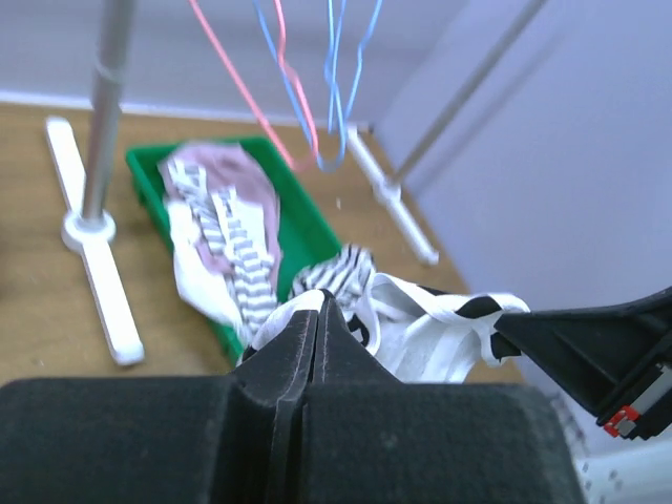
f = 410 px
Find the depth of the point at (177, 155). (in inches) 23.4 inches
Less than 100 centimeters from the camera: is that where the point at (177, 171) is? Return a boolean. True
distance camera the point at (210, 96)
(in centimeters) 75.4 centimeters
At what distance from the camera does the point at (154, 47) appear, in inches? 24.9 inches
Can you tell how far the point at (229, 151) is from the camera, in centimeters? 63.9 centimeters
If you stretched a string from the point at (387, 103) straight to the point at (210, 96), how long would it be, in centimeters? 44.4 centimeters
